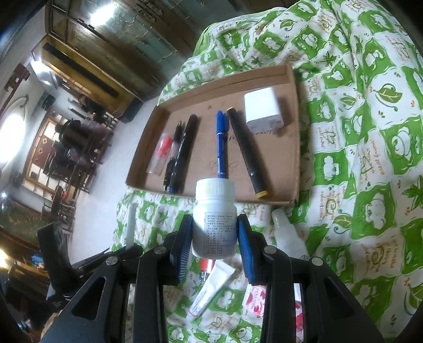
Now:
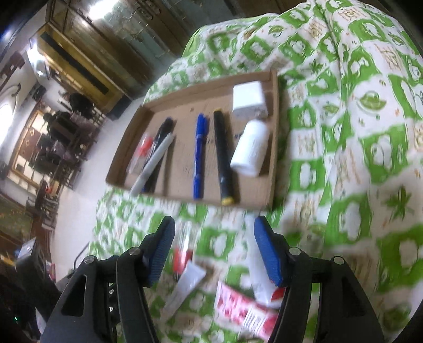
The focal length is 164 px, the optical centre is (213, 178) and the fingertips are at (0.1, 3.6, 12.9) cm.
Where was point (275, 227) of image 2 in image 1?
[302, 220]
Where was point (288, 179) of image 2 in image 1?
[312, 171]
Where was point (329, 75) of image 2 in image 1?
[343, 67]
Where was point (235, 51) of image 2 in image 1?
[248, 47]
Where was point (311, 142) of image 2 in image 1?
[332, 135]
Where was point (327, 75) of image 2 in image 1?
[341, 67]
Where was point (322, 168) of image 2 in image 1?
[344, 160]
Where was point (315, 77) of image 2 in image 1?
[329, 69]
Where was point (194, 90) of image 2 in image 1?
[209, 88]
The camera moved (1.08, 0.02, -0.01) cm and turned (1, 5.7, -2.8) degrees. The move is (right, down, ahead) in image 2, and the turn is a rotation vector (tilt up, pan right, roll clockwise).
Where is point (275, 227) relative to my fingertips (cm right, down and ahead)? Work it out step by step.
Match in image 1: (302, 220)
Lens distortion: too large to triangulate
Depth: about 14.6 cm
Right of the camera: about 6.1 cm
Down from the camera: about 4.7 cm
Offset = (right, down, depth) - fingertips = (6.1, 4.7, 14.6) - (0.1, 3.6, 12.9) = (6.0, 1.1, 1.7) cm
Between the fingers? no
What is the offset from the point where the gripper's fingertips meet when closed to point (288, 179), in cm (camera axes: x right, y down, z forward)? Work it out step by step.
Match in image 1: (312, 171)
Lens distortion: too large to triangulate
Depth: about 15.8 cm
Right of the camera: about 7.9 cm
Down from the camera: about 0.0 cm
Offset = (right, down, depth) - fingertips = (7.9, 0.0, 15.8) - (0.1, 3.6, 12.9) = (7.8, -3.6, 2.9) cm
Between the fingers? no
